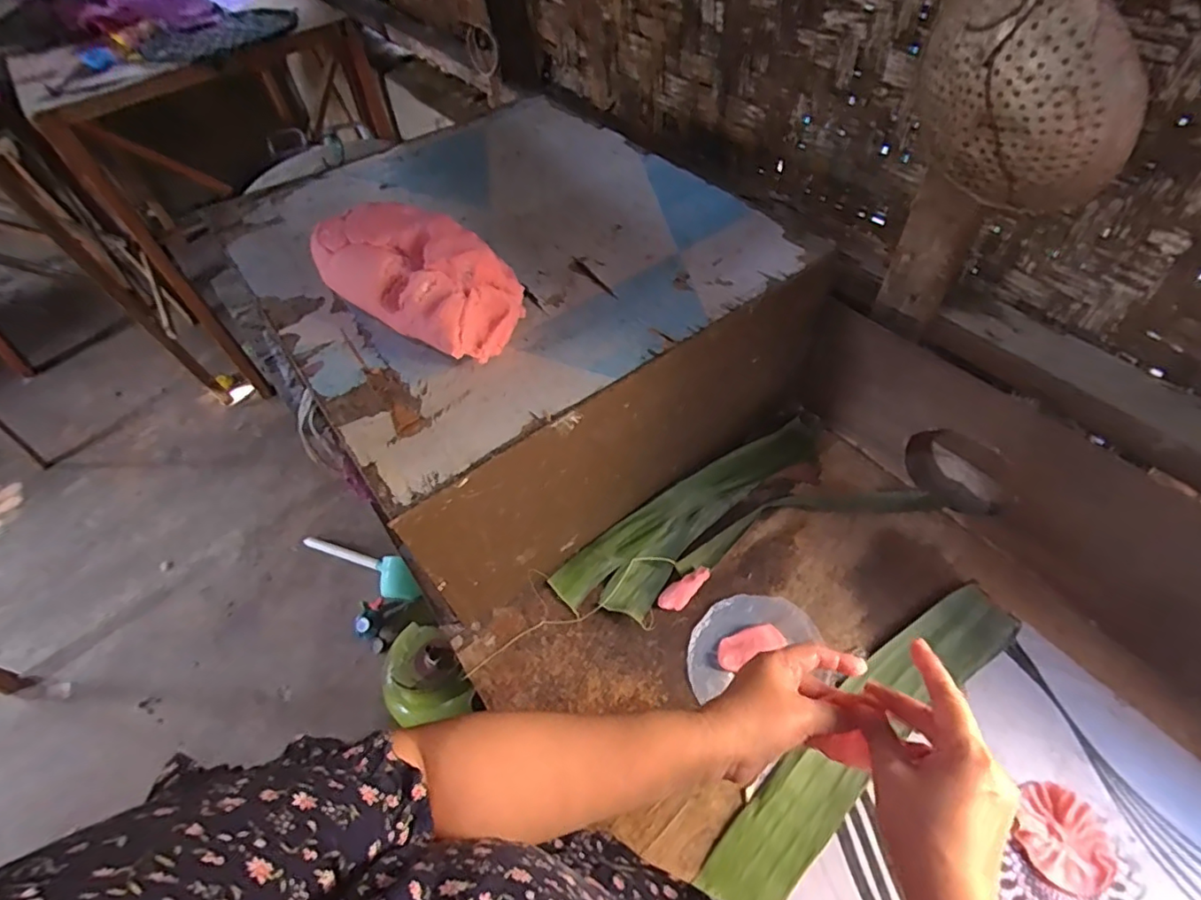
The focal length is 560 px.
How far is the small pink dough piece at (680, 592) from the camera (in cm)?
62.4
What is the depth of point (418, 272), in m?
0.497
